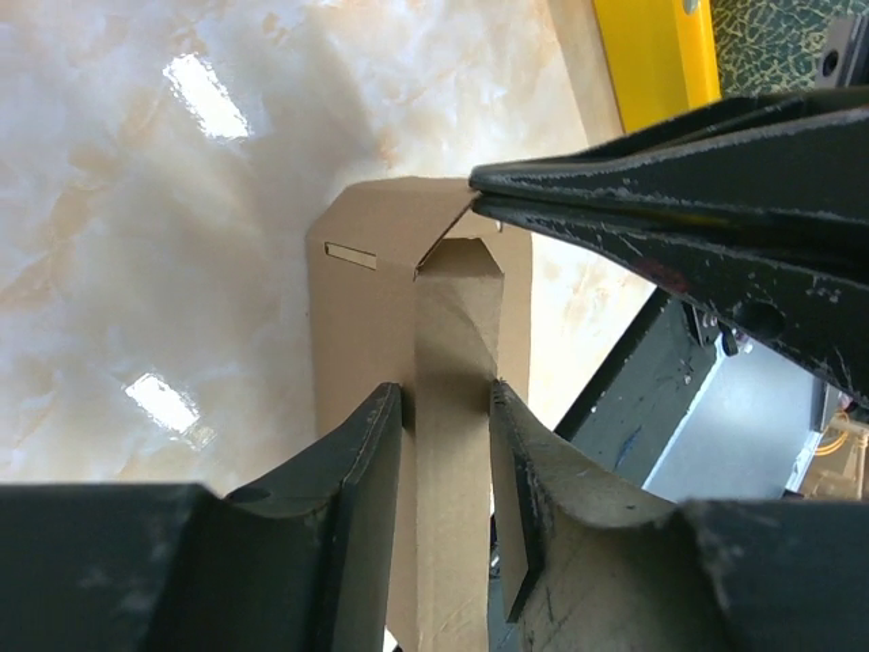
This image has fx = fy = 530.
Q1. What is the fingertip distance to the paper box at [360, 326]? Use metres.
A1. about 0.037 m

